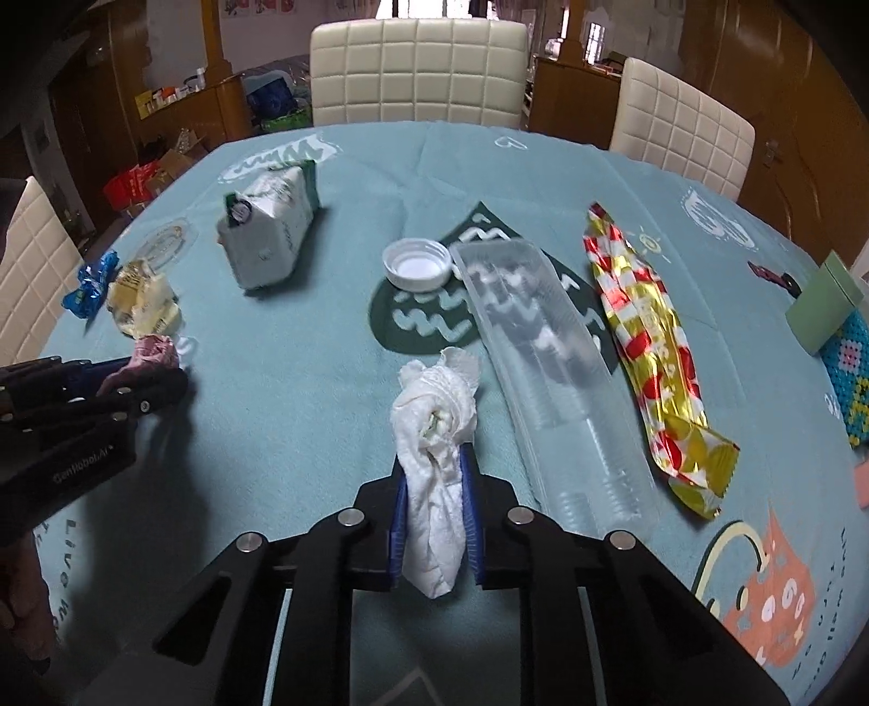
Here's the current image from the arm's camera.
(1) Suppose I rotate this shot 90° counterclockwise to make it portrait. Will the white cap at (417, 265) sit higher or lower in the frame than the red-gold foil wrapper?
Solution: lower
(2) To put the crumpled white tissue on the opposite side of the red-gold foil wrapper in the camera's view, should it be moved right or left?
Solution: right
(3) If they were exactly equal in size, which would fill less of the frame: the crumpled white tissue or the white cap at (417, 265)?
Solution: the white cap
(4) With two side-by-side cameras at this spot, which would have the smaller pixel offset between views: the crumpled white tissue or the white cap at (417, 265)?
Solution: the white cap
